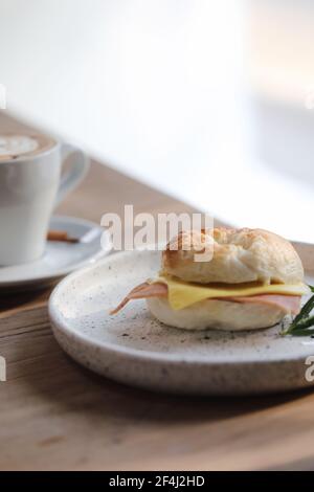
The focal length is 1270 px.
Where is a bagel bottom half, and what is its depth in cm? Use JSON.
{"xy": [217, 315], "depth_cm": 82.9}
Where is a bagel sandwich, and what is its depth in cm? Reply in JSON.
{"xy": [224, 282], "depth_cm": 84.3}
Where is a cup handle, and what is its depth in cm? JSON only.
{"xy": [72, 172], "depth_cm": 117.5}
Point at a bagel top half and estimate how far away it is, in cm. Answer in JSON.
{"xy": [232, 258], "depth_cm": 84.1}
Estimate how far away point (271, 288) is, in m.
0.838
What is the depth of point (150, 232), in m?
1.144
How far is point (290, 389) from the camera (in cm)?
78.3
